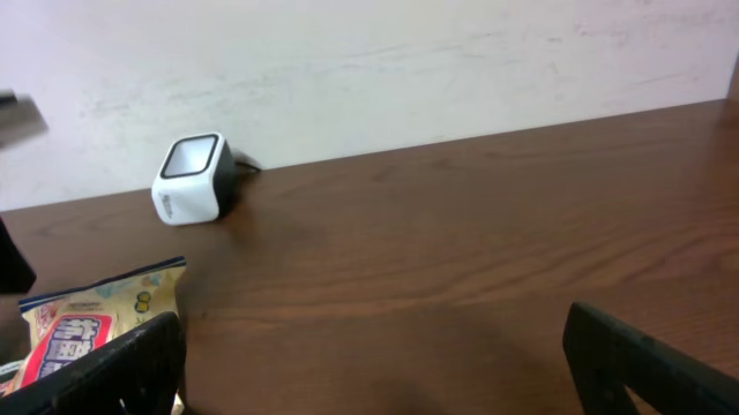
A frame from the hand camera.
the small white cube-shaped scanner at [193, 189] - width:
12 centimetres
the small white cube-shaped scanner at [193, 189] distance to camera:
48 centimetres
